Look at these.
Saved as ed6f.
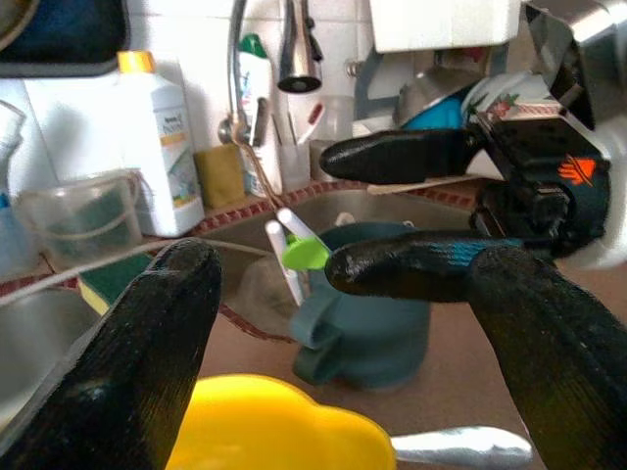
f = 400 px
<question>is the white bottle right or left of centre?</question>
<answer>left</answer>
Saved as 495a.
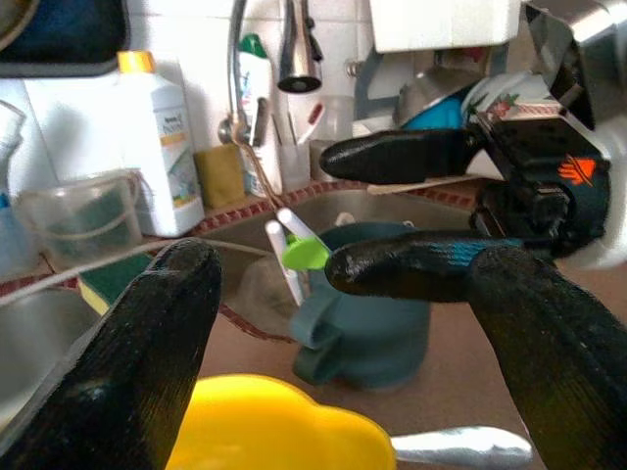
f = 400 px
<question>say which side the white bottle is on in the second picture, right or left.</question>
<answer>left</answer>
